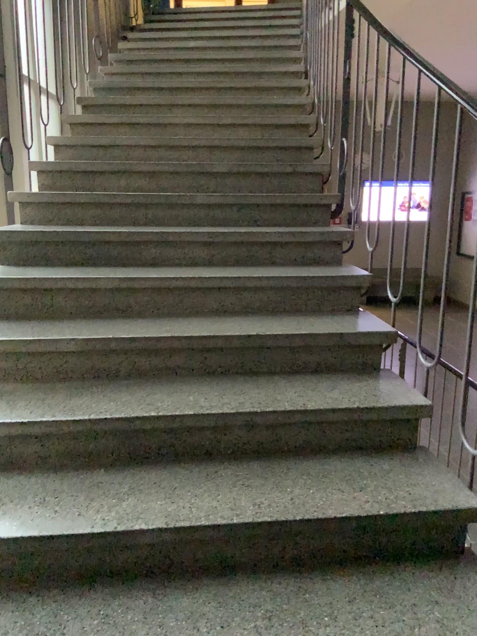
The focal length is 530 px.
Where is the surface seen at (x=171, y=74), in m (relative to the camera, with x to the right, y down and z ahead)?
(-0.52, -1.86, 4.15)

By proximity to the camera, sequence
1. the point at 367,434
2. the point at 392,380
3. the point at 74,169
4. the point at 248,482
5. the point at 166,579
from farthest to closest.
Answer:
the point at 74,169 → the point at 392,380 → the point at 367,434 → the point at 248,482 → the point at 166,579

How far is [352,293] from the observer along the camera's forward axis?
2.17m

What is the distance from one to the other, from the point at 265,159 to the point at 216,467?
1970mm

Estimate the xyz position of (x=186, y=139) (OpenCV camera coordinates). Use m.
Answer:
(-0.31, -1.04, 3.19)

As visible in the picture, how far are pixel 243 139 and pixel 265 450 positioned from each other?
84.4 inches

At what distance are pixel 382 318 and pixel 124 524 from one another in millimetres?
1281

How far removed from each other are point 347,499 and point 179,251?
4.56 ft

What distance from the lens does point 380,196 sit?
1.99 metres

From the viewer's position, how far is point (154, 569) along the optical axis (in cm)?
132

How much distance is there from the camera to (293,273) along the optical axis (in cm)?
219

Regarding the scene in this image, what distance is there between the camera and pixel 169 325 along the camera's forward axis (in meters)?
1.89

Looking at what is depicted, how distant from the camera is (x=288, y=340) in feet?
6.11

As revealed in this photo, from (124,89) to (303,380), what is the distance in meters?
2.98

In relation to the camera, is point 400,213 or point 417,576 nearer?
point 417,576

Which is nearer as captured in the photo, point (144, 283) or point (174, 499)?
point (174, 499)

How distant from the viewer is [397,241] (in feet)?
6.55

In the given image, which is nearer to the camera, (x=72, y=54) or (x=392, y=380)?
(x=392, y=380)

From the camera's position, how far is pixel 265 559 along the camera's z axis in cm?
134

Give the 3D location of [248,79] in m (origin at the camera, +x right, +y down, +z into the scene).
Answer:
(0.08, -1.75, 3.97)

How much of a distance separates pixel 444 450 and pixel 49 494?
1209 millimetres

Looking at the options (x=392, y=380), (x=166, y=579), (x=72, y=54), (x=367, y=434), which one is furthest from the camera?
(x=72, y=54)

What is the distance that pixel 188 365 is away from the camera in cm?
186
